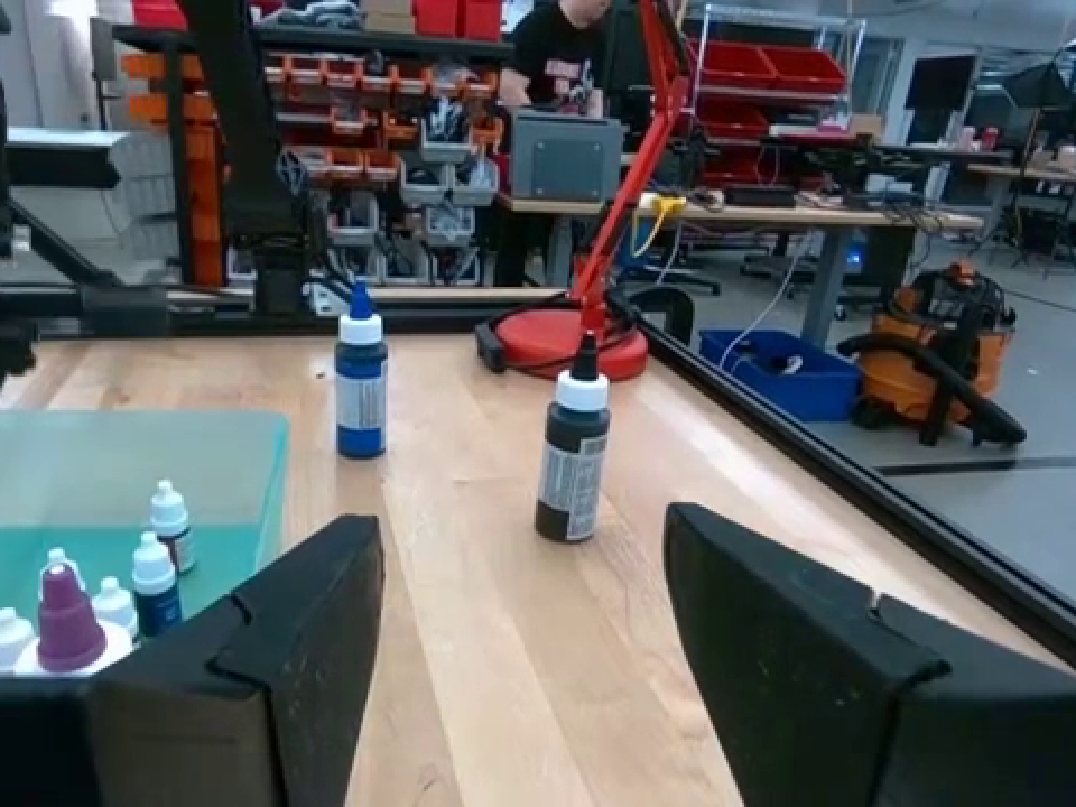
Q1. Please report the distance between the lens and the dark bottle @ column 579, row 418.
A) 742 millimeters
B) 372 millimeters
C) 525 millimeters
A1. B

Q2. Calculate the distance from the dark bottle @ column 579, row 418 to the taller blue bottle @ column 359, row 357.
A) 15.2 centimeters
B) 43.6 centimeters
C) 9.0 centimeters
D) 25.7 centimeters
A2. A

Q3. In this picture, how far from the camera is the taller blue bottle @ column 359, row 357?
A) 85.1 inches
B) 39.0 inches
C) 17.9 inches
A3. C

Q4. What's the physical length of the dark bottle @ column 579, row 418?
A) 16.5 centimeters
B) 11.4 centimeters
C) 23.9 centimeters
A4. B

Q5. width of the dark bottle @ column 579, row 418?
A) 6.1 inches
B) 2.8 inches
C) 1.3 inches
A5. C

